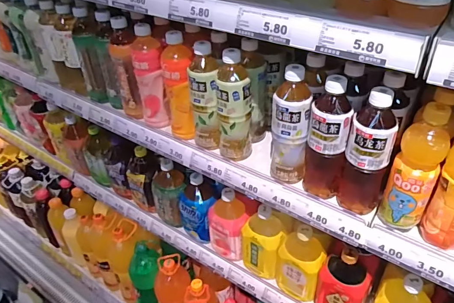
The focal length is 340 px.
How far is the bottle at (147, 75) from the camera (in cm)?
69.3
